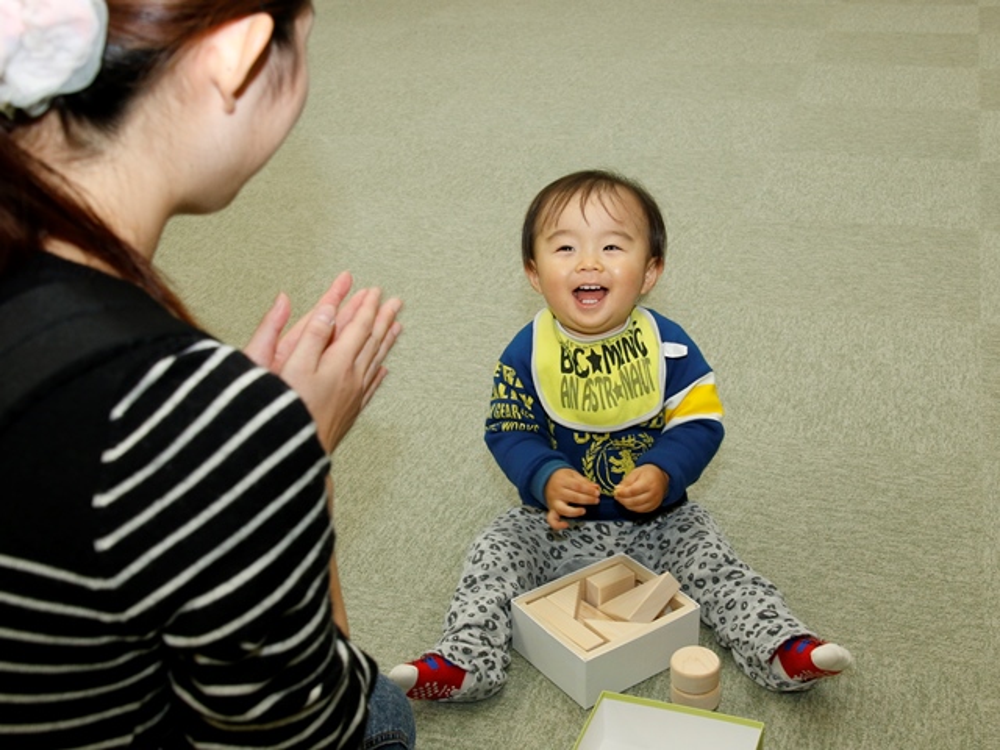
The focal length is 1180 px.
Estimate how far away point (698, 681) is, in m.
1.427
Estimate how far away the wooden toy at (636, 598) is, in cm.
152.4
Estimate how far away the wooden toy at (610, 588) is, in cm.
157.5
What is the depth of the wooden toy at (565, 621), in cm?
151.0
